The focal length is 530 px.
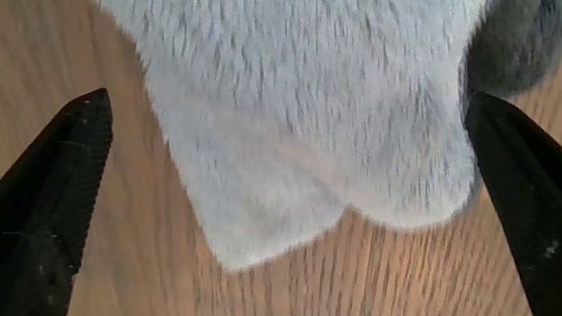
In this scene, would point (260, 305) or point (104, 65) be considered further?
point (260, 305)

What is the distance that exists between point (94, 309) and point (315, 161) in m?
0.20

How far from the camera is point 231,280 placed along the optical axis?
254mm

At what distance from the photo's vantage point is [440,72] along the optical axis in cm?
12.2

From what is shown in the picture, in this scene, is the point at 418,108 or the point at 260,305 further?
the point at 260,305

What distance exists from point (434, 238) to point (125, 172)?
13.3cm

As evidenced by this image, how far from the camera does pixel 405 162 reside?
12.9cm

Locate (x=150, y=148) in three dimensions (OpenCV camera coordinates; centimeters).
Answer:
(-5.4, -0.4, 21.3)

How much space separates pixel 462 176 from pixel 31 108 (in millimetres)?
164

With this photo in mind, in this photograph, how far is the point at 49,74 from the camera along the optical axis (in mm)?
196

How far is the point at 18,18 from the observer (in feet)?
0.60

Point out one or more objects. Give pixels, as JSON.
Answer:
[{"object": "cloth", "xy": [310, 62]}]

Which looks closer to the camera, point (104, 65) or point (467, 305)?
point (104, 65)

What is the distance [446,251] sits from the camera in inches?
9.10

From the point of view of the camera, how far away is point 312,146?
0.420 feet

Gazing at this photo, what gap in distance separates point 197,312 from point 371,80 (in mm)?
188

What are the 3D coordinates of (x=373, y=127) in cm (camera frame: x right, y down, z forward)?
(2.1, -0.7, 12.5)

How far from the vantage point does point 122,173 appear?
8.70 inches
